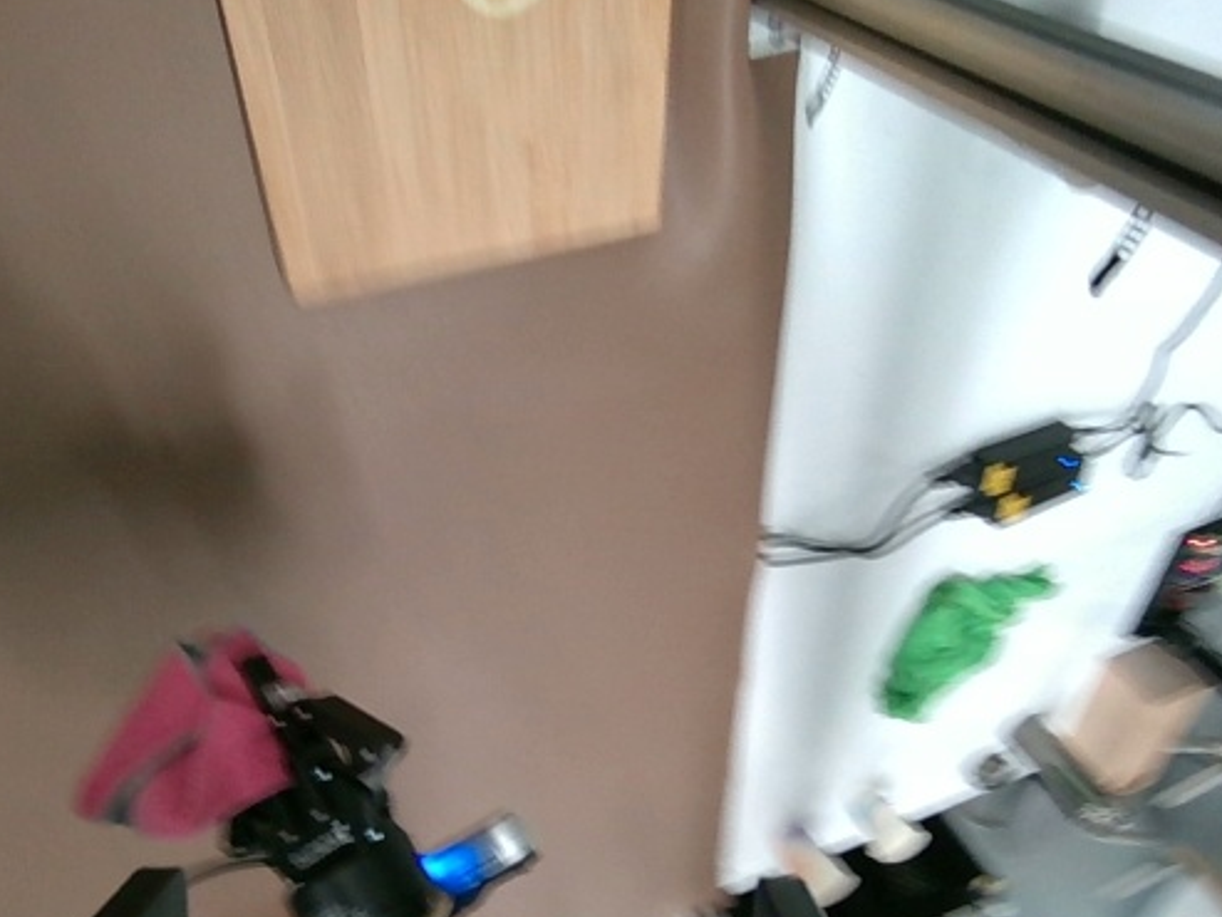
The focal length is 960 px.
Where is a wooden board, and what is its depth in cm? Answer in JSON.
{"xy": [435, 140], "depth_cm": 53.4}
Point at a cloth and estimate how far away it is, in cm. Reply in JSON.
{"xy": [953, 635], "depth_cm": 108.7}
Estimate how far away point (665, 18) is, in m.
0.535
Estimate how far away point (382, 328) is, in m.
0.606
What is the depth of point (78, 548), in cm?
62.9
